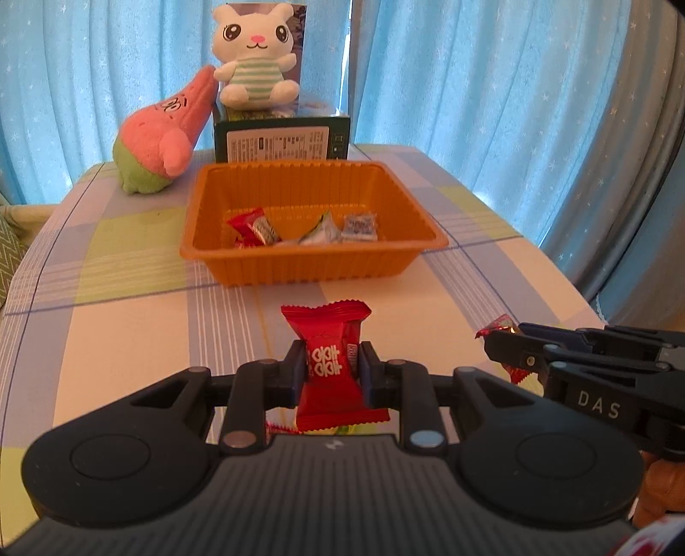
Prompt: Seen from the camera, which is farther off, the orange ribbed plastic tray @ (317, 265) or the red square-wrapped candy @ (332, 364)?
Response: The orange ribbed plastic tray is deeper.

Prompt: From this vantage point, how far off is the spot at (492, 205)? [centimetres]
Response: Estimated at 93.7 centimetres.

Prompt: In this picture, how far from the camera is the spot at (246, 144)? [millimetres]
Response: The camera is 413 millimetres from the spot at (246, 144).

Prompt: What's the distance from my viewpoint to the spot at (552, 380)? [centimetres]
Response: Looks like 10.8 centimetres.

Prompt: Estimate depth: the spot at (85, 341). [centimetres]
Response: Approximately 24.9 centimetres.

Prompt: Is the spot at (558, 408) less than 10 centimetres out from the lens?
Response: yes

